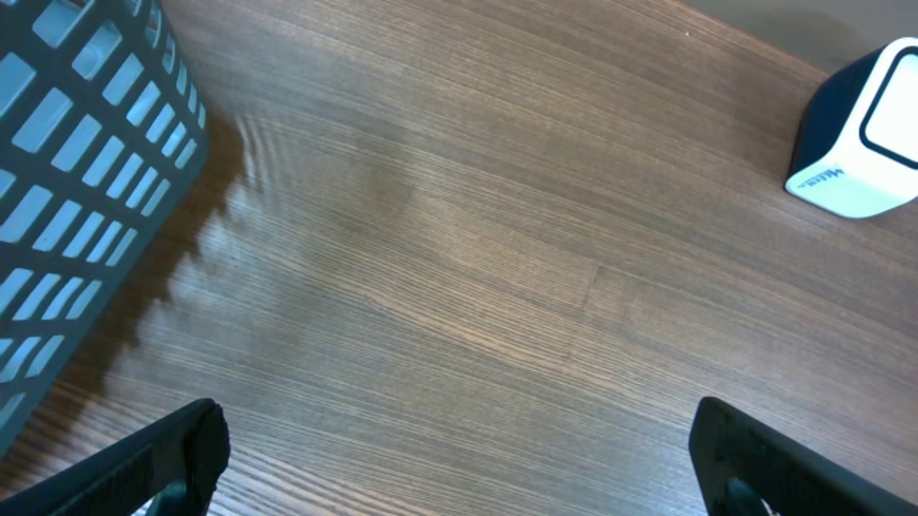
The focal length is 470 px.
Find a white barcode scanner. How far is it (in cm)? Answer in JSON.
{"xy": [861, 136], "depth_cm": 36.9}
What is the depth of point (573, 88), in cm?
41.0
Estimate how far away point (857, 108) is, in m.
0.367
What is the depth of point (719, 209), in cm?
41.1
